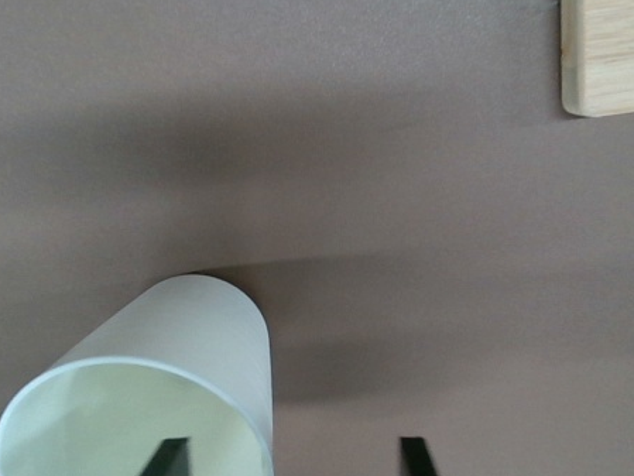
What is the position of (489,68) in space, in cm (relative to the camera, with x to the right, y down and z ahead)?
(5.8, -5.7, 18.5)

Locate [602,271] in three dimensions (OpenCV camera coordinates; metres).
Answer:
(0.110, 0.013, 0.207)

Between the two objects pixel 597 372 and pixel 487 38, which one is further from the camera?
pixel 597 372

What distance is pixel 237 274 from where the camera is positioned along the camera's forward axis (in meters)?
0.211

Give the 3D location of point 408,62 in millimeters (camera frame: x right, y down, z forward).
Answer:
(31, -59, 185)

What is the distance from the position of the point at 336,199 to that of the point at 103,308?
10.2 cm

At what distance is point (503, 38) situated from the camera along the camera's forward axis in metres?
0.182

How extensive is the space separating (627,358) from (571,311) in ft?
0.111

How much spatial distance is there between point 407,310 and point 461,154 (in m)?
0.063

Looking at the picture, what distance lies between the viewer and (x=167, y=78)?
188 mm

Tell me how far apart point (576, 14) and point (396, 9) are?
5.6 cm

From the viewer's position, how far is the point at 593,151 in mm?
193

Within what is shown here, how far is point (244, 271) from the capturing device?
21.0 centimetres

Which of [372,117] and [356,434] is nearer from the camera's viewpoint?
[372,117]

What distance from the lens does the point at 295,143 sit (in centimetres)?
19.4

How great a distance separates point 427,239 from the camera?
0.671 ft

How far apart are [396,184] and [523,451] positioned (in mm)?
133

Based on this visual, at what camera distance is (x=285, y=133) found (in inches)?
7.61

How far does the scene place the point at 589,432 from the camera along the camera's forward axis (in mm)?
230

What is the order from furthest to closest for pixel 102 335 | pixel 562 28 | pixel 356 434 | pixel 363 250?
pixel 356 434, pixel 363 250, pixel 562 28, pixel 102 335

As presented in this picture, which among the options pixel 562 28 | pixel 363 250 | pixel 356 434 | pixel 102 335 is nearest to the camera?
pixel 102 335

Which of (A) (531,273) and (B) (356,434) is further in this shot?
(B) (356,434)

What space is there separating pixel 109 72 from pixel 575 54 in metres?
0.153
